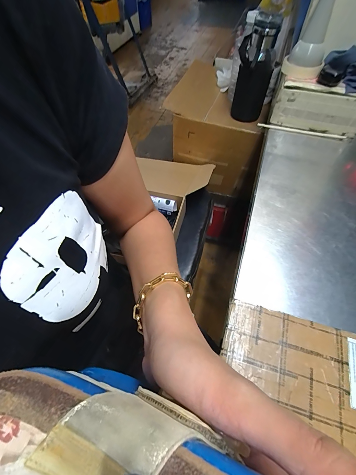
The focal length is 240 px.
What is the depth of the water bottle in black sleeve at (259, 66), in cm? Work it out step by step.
Opposite edges: (264, 11), (244, 122)
True size: about 30.8 cm
Size in the image = sqrt((264 - 244)^2 + (122 - 11)^2) = 113 px
Depth = focal length * true size / size in the image = 240 * 30.8 / 113 = 65.4 cm
